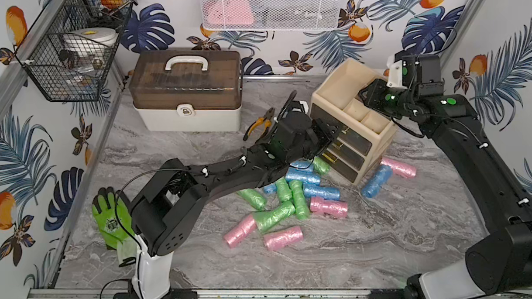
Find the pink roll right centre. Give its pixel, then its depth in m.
(336, 209), 0.887 m
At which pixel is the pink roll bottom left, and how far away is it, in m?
(248, 223), 0.874 m
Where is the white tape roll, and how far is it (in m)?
(93, 38), 0.820 m
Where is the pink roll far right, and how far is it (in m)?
(402, 169), 0.967 m
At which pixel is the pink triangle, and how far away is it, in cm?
(234, 10), 91.0 cm
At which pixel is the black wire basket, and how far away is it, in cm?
(71, 49), 82.1 cm
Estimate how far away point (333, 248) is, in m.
0.857
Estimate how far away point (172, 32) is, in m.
1.136
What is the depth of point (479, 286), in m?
0.475
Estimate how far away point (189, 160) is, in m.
1.021
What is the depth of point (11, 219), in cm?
73.0
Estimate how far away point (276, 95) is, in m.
1.188
